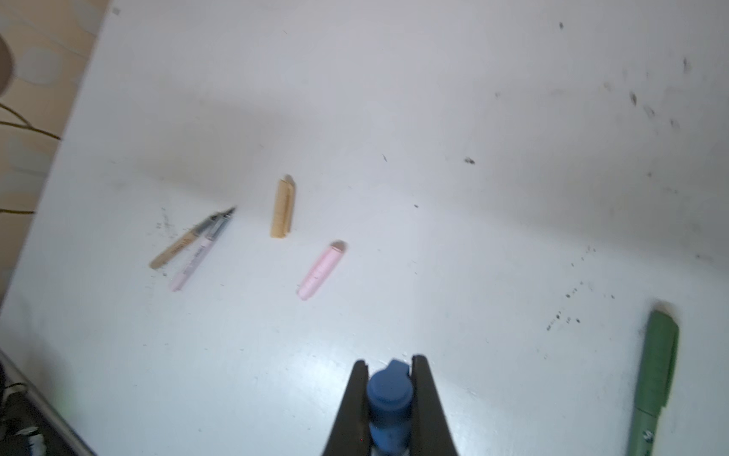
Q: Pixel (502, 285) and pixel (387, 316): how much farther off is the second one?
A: 0.036 m
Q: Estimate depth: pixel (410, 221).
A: 0.254 m
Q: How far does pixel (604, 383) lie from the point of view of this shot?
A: 0.186 m
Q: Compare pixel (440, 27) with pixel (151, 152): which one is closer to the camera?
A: pixel (440, 27)
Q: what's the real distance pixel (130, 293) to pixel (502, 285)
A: 0.447 m
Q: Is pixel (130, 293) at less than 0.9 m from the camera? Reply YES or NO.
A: YES
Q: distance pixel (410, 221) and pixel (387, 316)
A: 0.081 m
